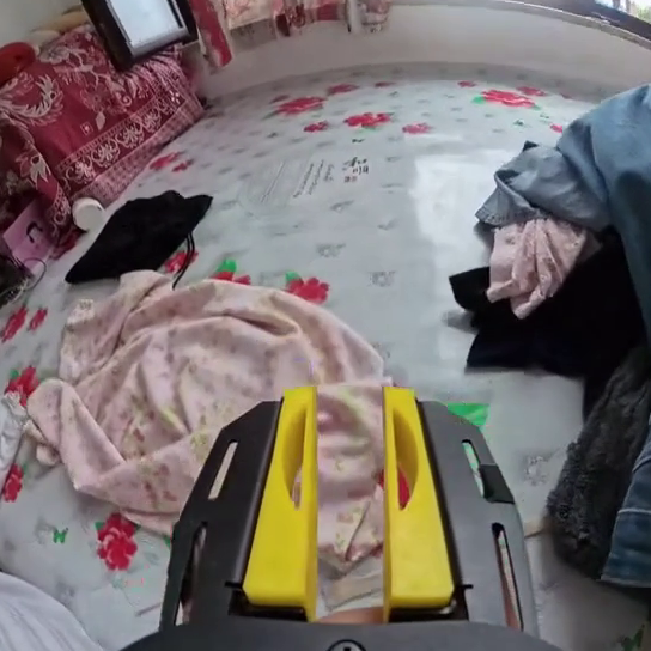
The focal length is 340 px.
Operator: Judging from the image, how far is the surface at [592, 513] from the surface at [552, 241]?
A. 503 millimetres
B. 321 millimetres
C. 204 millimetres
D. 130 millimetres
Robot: B
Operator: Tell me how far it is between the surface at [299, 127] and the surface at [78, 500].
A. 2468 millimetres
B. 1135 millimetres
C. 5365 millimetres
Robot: B
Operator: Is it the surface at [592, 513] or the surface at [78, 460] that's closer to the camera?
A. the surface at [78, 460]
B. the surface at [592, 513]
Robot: B
